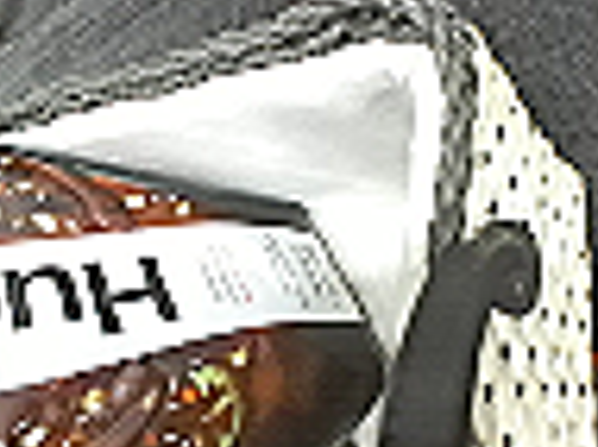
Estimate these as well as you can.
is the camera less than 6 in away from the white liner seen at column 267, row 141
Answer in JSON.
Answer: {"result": false}
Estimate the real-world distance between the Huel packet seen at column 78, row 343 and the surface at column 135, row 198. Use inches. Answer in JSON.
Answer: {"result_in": 3.1}
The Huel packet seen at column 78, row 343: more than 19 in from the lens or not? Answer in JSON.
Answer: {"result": false}
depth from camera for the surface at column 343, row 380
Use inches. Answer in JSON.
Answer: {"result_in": 10.5}
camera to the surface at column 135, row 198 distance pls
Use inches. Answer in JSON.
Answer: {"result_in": 10.8}
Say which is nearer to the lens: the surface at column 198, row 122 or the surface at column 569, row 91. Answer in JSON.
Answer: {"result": "surface at column 198, row 122"}
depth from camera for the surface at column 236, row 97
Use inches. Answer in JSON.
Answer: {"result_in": 8.2}
